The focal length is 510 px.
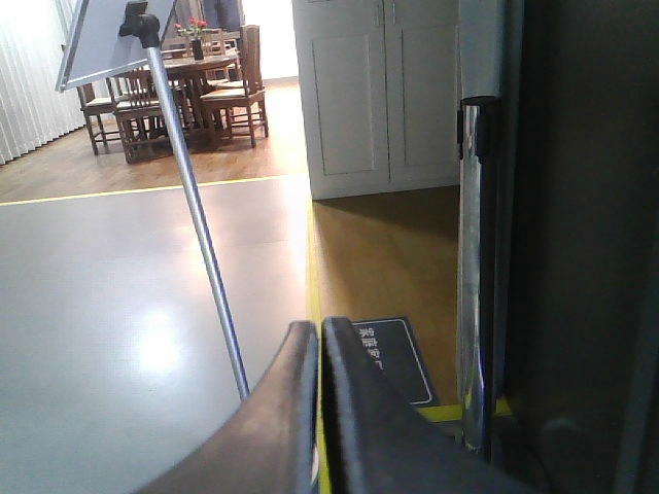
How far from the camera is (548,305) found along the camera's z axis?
103.8cm

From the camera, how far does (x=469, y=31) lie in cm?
99.4

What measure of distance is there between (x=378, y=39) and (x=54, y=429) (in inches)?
95.27

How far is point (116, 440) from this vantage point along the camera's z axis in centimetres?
145.9

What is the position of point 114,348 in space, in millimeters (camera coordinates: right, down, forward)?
(-746, 460, 1918)

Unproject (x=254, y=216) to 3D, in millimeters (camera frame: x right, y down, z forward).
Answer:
(-368, -53, 3116)

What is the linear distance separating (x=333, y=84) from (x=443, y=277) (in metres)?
1.416

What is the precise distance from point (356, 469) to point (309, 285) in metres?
2.147

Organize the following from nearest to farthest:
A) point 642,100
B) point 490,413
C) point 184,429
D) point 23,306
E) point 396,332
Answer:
1. point 642,100
2. point 490,413
3. point 184,429
4. point 396,332
5. point 23,306

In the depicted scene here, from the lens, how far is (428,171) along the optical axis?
3.215m

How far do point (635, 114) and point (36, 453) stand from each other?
1652 mm

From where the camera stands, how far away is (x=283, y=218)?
300.6 centimetres

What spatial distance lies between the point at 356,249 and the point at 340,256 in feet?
0.336

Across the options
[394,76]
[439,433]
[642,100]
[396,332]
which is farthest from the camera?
[394,76]

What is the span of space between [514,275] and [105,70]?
0.962 metres

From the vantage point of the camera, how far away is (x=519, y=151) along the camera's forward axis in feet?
3.453

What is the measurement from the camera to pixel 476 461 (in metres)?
0.064

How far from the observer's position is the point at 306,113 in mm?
3012

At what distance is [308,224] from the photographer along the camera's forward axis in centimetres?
286.3

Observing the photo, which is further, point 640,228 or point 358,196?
point 358,196

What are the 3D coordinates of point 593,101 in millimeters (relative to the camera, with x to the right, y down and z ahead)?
(442, -197, 811)

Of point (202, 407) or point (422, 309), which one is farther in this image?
point (422, 309)

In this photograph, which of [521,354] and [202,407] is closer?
[521,354]
